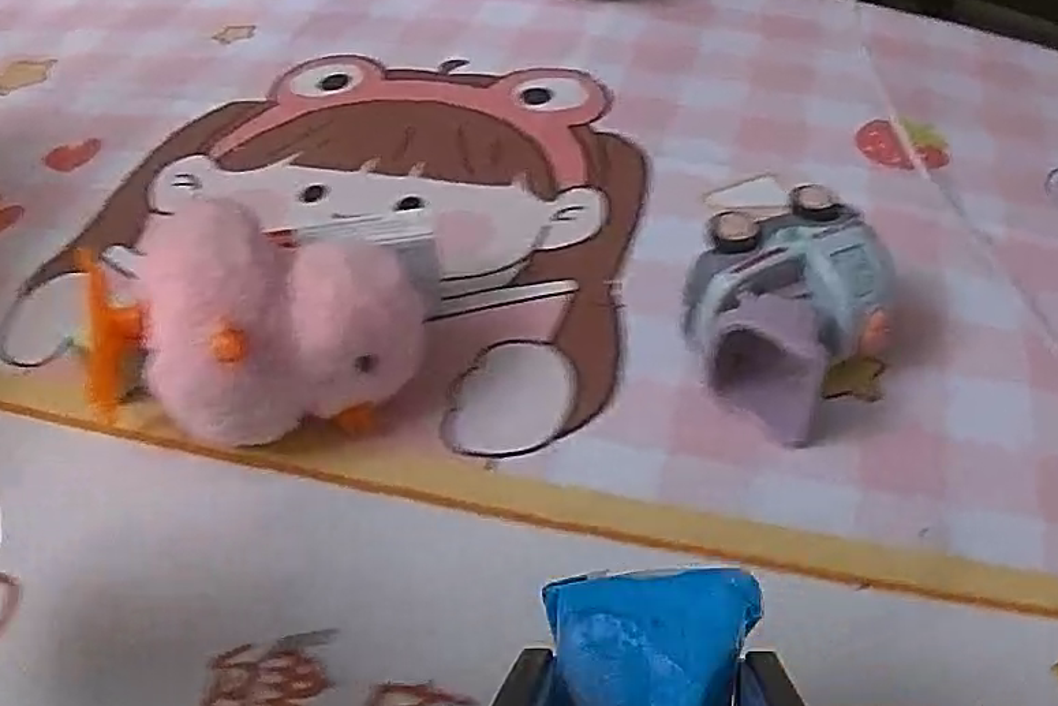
How far back from the lens is the small grey toy car?
A. 2.4 in
B. 22.7 in
C. 10.8 in
D. 5.1 in
Answer:
C. 10.8 in
If you measured straight from the small grey toy car at pixel (795, 297) to the crumpled blue packet at pixel (651, 688) with a ruler, what would you get?
A. 6.3 in
B. 2.9 in
C. 9.4 in
D. 4.3 in
Answer:
A. 6.3 in
How about the small grey toy car, does it exceed 1.2 in across?
A. Yes
B. No
Answer:
A. Yes
Find which of the crumpled blue packet and the pink plush duck lies farther from the camera.
A. the pink plush duck
B. the crumpled blue packet
Answer:
A. the pink plush duck
